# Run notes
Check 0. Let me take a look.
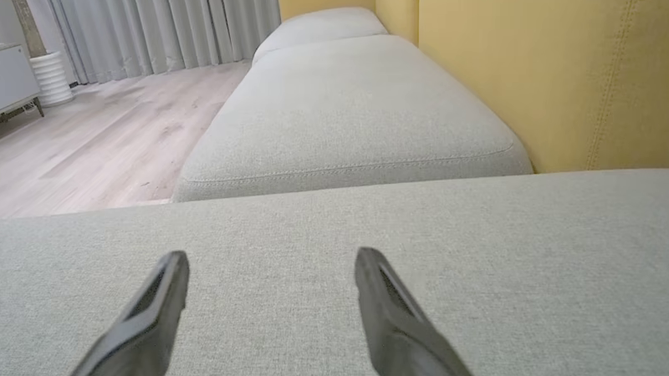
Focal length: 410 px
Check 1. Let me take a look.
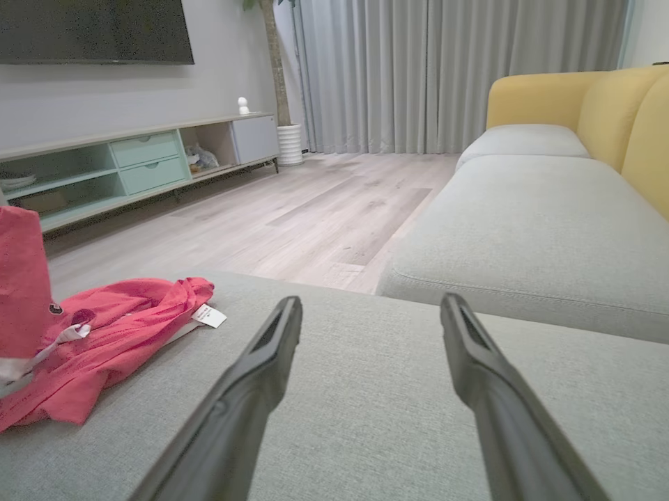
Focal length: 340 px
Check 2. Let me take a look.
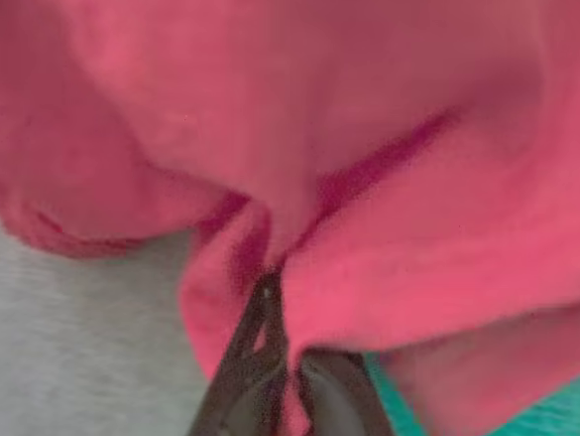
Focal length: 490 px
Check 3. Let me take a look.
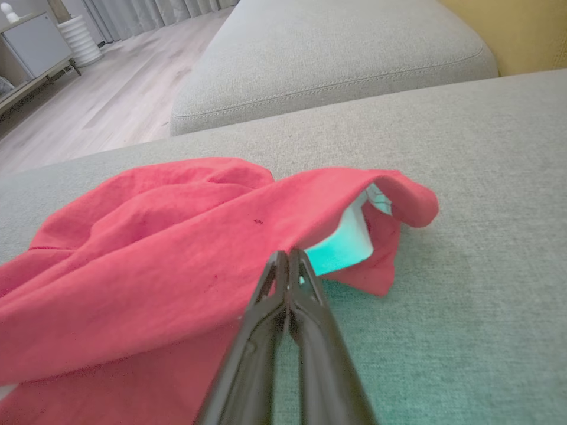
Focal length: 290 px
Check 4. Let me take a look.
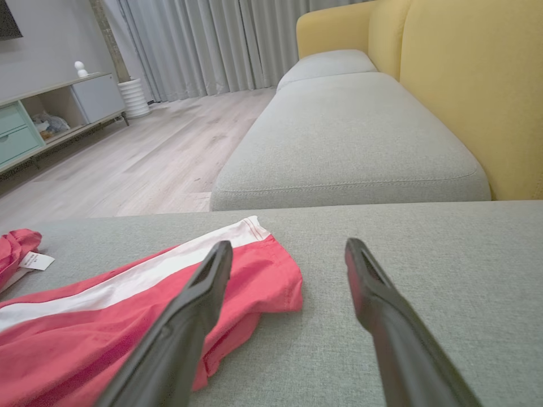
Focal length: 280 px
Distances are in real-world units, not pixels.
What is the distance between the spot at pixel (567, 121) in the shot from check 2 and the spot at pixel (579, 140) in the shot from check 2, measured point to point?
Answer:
about 5 millimeters
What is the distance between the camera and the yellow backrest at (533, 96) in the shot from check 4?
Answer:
about 416 millimeters
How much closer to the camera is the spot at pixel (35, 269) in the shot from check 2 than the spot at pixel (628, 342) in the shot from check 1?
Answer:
197 millimeters
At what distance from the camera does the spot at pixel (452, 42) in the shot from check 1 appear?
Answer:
about 3204 millimeters
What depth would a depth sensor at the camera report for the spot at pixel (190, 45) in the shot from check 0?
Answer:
about 3654 millimeters
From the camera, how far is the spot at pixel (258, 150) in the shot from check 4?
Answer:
about 667 millimeters
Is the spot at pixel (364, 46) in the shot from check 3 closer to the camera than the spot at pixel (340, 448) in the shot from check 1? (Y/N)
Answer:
N
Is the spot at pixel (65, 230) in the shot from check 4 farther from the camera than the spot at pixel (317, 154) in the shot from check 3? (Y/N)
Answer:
Y
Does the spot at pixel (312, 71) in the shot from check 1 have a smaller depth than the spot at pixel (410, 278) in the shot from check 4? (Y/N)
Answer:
N
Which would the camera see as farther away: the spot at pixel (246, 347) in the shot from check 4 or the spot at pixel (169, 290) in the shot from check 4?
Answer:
the spot at pixel (169, 290) in the shot from check 4
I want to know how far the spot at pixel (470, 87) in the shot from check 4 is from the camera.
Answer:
about 615 millimeters
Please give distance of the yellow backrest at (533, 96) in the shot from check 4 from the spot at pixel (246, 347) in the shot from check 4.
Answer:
about 551 millimeters
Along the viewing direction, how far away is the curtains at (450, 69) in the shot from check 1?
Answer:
about 3293 millimeters
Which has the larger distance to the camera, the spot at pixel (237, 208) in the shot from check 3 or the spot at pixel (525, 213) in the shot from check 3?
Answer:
the spot at pixel (525, 213) in the shot from check 3
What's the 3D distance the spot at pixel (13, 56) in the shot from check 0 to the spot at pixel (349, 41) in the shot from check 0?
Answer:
about 2405 millimeters
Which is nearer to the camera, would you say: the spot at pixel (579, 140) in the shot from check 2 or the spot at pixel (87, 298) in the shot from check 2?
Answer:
the spot at pixel (579, 140) in the shot from check 2
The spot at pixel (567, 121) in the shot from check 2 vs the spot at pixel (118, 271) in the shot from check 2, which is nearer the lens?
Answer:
the spot at pixel (567, 121) in the shot from check 2
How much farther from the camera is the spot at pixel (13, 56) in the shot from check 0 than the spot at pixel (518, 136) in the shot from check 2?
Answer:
2381 millimeters
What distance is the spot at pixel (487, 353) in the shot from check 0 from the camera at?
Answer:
about 248 millimeters
